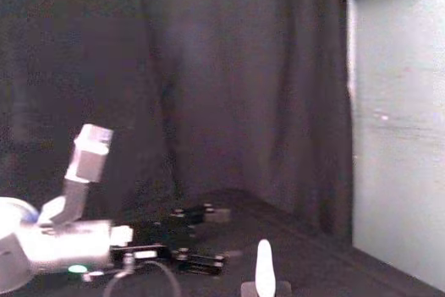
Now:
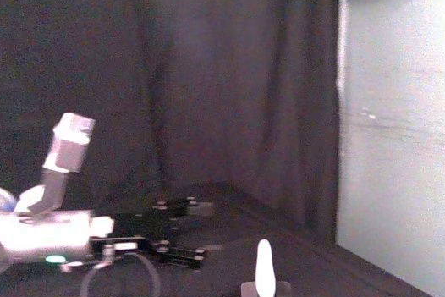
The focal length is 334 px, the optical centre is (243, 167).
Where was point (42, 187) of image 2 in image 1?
[63, 198]
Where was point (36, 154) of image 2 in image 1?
[54, 166]
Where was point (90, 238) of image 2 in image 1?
[111, 247]
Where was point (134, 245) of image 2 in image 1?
[154, 253]
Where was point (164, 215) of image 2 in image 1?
[182, 222]
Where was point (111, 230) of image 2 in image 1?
[130, 239]
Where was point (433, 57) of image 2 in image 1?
out of view
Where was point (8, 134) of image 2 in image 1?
[27, 148]
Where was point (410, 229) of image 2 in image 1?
[429, 230]
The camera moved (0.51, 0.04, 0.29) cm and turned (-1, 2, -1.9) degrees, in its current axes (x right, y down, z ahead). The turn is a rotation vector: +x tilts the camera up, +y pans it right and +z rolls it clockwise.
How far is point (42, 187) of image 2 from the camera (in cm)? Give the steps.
Same point in image 1: (63, 198)
Lens distortion: small
Corrected for the turn = (63, 198) rotated by (1, -2, 1.9) degrees = (47, 186)
Shift in x = 47 - 42 = 5 px, too small to triangulate
Estimated depth: about 33.1 cm
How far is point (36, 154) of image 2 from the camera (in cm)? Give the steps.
Same point in image 1: (54, 166)
Lens distortion: small
Corrected for the turn = (54, 166) rotated by (1, -2, 1.9) degrees = (38, 153)
Shift in x = 38 - 36 = 2 px, too small to triangulate
Estimated depth: about 73.8 cm
